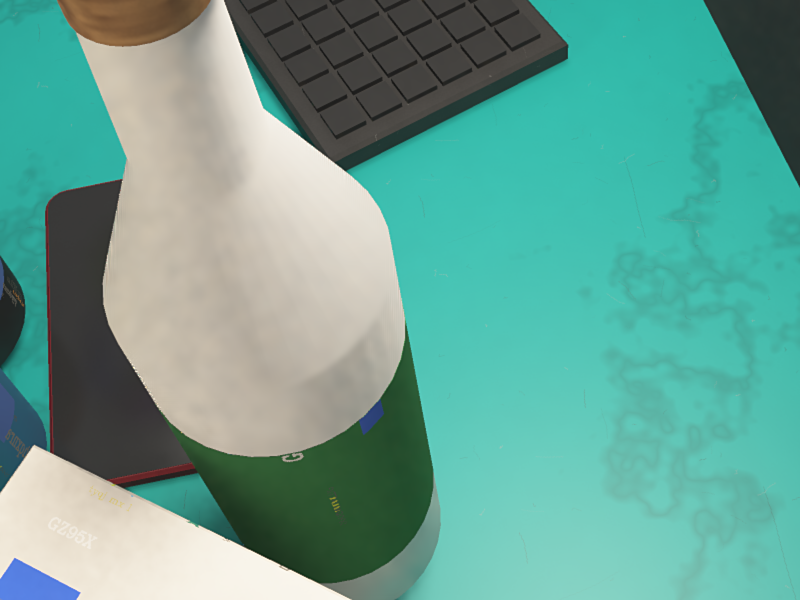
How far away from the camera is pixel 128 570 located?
0.310m

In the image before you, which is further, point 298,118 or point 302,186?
point 298,118

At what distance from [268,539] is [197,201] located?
159mm

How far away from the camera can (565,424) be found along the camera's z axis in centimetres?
47.9

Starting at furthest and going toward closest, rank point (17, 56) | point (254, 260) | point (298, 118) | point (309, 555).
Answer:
point (17, 56) → point (298, 118) → point (309, 555) → point (254, 260)

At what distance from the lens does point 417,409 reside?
0.371 m

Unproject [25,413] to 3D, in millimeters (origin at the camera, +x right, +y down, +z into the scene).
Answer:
(-148, 45, 472)

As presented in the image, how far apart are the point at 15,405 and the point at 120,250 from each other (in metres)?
0.204

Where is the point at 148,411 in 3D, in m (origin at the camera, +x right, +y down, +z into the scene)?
(-0.104, 0.046, 0.491)

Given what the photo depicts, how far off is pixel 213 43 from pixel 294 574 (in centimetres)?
14.3

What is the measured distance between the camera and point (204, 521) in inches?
18.61

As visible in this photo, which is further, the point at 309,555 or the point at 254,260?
the point at 309,555

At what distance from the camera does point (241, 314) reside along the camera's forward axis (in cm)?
27.5

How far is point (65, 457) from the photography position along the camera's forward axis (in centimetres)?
48.4

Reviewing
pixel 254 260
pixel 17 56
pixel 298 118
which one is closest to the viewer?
pixel 254 260

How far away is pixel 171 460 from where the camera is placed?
479 millimetres

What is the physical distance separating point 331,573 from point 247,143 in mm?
198

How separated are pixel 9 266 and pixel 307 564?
0.235 meters

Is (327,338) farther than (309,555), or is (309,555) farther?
(309,555)

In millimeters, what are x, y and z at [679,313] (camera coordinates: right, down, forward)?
(117, 6, 500)

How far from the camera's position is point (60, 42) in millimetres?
617

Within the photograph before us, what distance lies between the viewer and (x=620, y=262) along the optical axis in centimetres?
51.6

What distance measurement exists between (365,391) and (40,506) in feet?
0.308
